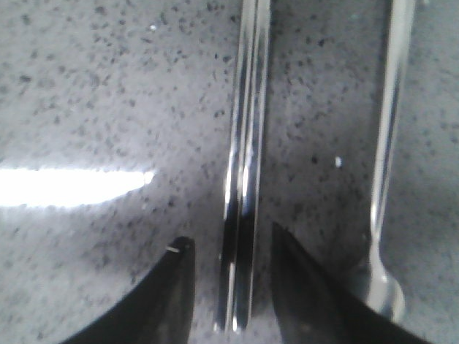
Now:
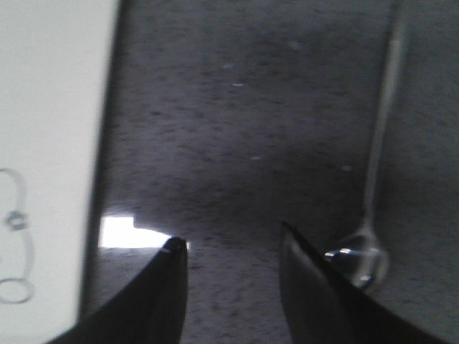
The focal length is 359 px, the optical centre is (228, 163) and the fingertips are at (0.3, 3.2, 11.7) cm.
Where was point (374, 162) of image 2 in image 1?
[382, 151]
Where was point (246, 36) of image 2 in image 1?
out of view
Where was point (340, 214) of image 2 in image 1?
[333, 232]
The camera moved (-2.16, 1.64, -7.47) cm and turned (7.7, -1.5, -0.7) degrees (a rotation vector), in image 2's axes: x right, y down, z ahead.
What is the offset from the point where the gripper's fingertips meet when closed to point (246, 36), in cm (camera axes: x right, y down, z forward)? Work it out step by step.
Match in image 1: out of view, so can't triangulate
Depth by eye: about 20.4 cm
Right of the camera = (x - centre x) * depth / focal length = (246 - 228) * 20.4 / 359 = 1.0 cm
Down from the camera = (y - centre y) * depth / focal length = (36 - 163) * 20.4 / 359 = -7.2 cm
From the fingertips = (right, down, depth) - fingertips = (1.0, -7.2, 20.4) - (0.3, 3.2, 11.7) = (0.7, -10.4, 8.7) cm
Between the fingers? no
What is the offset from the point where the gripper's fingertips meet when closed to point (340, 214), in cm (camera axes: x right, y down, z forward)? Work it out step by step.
Match in image 1: (333, 232)
Lens distortion: small
Without the rotation = (333, 232) rotated by (-7.7, 1.5, 0.7) degrees = (346, 286)
Shift in y = 286 - 214 = 72 px
Pixels from centre = 286 - 163 = 123 px
Depth = (focal length * move down - pixels from centre * move ahead) / shift = (359 * 1.64 - 123 * (-7.47)) / 72 = (588.76 - (-918.81)) / 72 = 1507.57 / 72 = 20.9 cm
Right of the camera = (x - centre x) * depth / focal length = (340 - 228) * 20.9 / 359 = 6.5 cm
Down from the camera = (y - centre y) * depth / focal length = (214 - 163) * 20.9 / 359 = 3.0 cm
From the fingertips = (right, down, depth) - fingertips = (6.5, 3.0, 20.9) - (0.3, 3.2, 11.7) = (6.2, -0.2, 9.2) cm
Between the fingers? no
